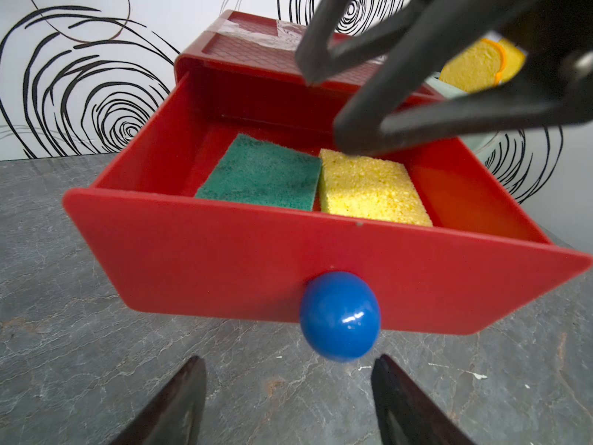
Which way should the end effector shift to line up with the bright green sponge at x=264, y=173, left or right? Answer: left
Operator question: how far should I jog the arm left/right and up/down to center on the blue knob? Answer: 0.7 in to the right / 0.9 in up
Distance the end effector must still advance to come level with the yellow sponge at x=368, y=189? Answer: 4.0 in
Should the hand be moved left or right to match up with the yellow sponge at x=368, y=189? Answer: right
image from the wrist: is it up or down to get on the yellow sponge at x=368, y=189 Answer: up
